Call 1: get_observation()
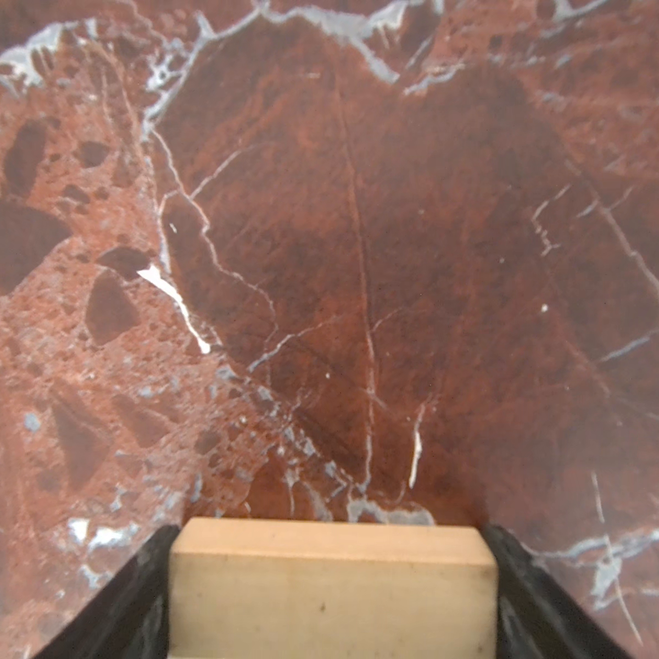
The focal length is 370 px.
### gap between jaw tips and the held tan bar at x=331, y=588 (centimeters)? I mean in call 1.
approx 1.2 cm

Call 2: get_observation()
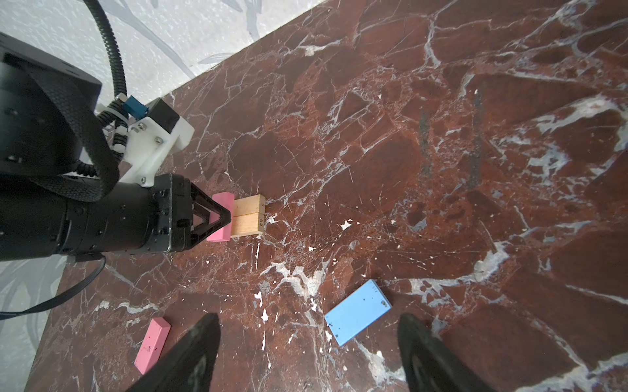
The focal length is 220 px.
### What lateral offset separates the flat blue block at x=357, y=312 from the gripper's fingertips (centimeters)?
Probably 5.1 cm right.

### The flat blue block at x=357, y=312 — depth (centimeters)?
Maybe 21.2 cm.

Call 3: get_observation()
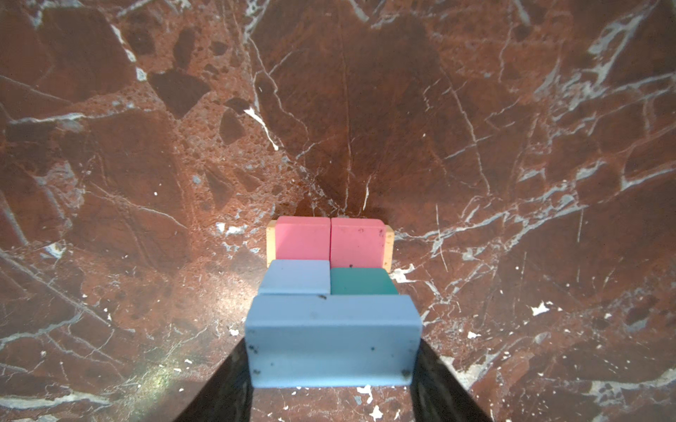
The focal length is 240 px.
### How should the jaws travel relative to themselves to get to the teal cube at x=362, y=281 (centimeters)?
The teal cube at x=362, y=281 is 1.6 cm right, 1.1 cm up and 2.4 cm forward.

